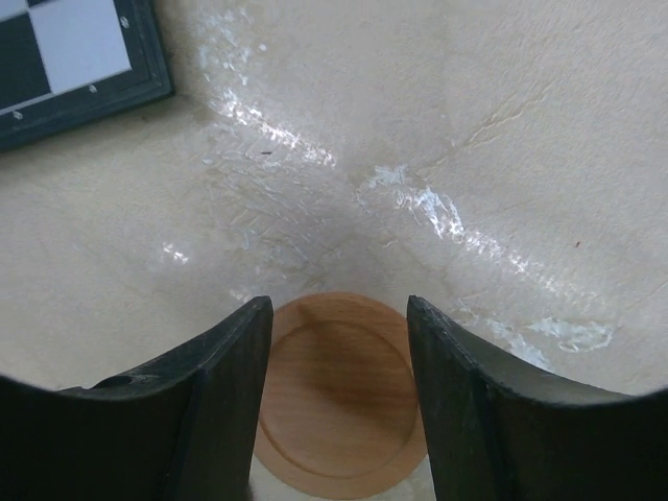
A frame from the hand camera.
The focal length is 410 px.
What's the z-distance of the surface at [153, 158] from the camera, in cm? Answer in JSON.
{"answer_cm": 18.5}
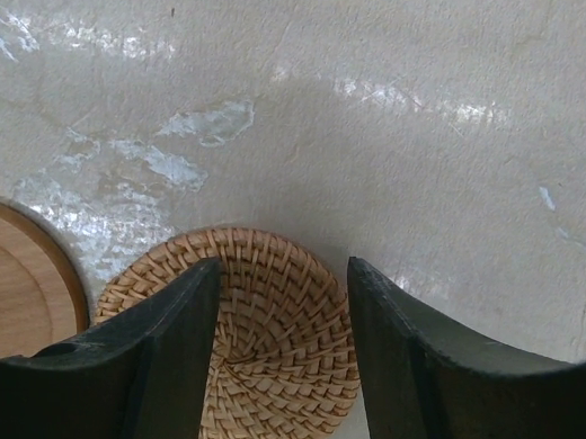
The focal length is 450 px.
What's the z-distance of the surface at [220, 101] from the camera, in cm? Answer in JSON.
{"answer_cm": 14.6}
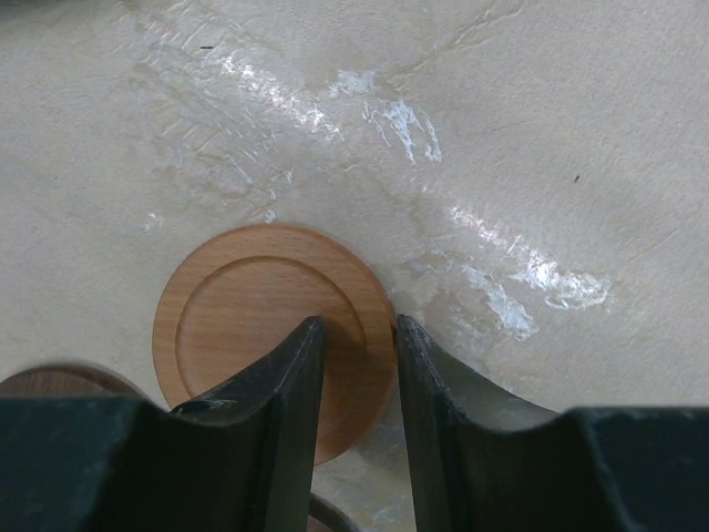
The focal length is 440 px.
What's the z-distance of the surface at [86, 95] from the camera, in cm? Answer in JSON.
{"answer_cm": 15.8}
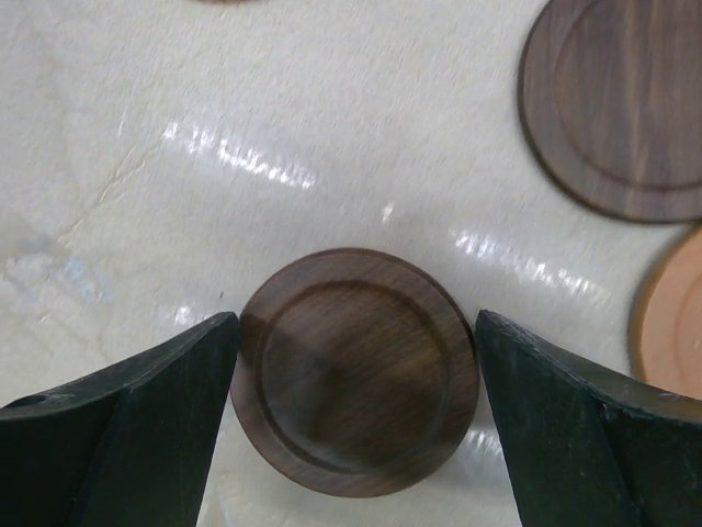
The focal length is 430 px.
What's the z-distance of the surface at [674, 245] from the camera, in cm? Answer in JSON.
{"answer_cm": 14.2}
